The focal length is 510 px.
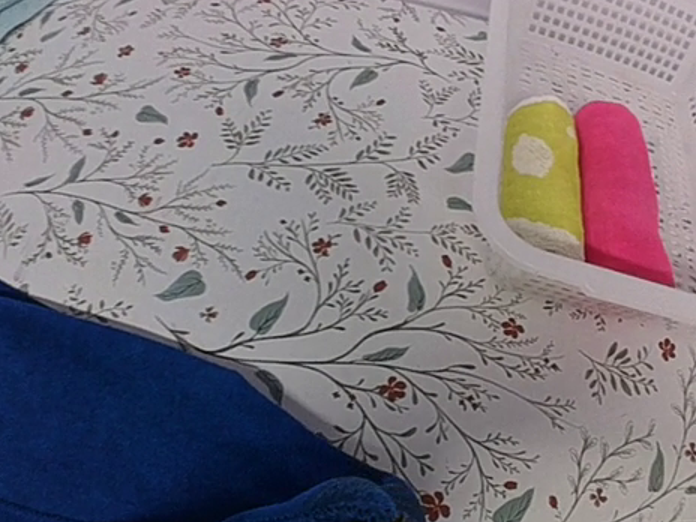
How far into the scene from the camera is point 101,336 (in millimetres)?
299

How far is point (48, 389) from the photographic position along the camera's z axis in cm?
28.5

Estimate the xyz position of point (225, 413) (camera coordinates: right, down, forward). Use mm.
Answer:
(-72, 88, 282)

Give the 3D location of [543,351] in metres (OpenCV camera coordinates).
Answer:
(0.129, 0.060, 0.317)

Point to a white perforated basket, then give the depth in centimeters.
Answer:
[645, 29], 40.4 centimeters

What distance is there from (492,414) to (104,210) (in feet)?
0.999

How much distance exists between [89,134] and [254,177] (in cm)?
15.4

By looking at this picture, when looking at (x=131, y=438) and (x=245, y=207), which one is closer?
(x=131, y=438)

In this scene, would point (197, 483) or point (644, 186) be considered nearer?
point (197, 483)

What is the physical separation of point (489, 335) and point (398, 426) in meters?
0.085

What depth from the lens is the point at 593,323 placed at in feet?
1.078

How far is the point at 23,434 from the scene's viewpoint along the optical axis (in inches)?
10.66

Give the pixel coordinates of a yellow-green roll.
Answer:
(543, 171)

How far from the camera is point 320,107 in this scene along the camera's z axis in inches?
15.74

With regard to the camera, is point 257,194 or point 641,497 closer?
point 641,497

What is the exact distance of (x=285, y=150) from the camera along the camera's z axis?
37.9 cm

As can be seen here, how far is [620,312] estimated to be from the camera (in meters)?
0.312

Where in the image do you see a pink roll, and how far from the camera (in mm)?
[623,192], 297 mm

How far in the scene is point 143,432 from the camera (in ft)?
0.909

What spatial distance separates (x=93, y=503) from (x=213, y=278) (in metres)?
0.164
